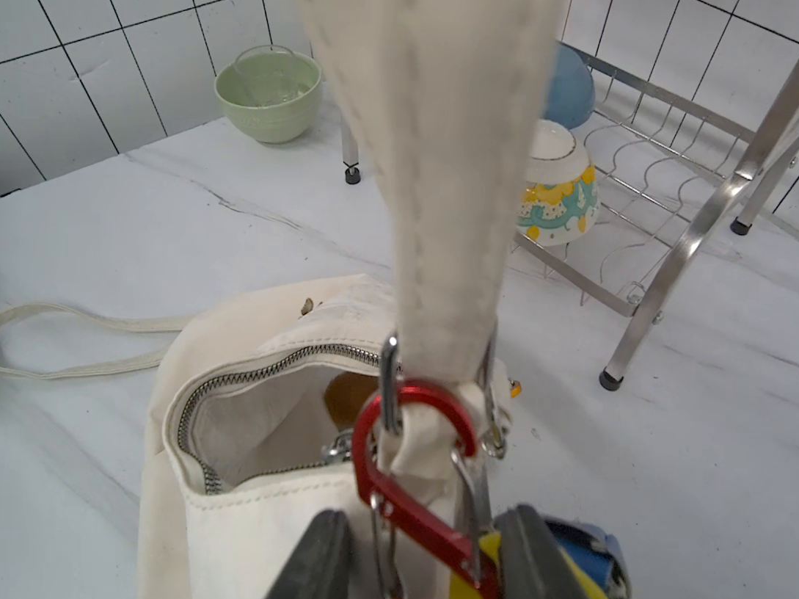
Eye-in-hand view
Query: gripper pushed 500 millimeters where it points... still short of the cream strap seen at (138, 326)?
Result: No
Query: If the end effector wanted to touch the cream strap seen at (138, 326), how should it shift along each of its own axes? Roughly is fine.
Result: Left by 9 inches / down by 6 inches / forward by 11 inches
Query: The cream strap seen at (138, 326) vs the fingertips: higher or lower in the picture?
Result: Higher
